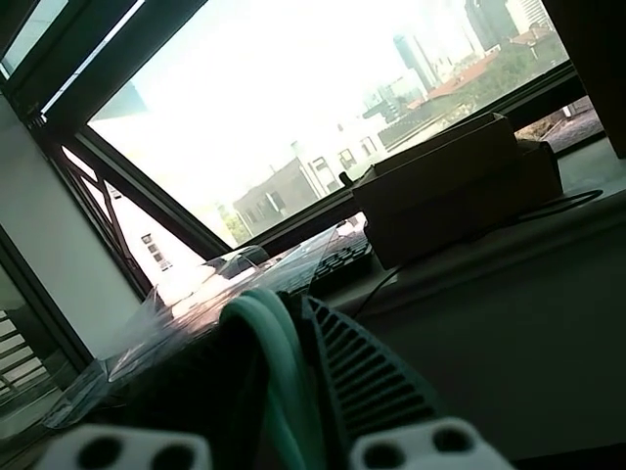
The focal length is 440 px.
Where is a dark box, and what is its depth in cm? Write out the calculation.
Position in the image: (450, 187)
Edge pixels: (367, 225), (547, 145)
Apparent span = √((547 − 367)² + (225 − 145)²) = 197 px
Physical span ≈ 16.7 cm
Depth = focal length × physical span ÷ apparent span = 440 × 16.7 ÷ 197 = 37.3 cm
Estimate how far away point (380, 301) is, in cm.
43.9
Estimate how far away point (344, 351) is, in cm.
10.4
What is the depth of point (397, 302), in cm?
43.3
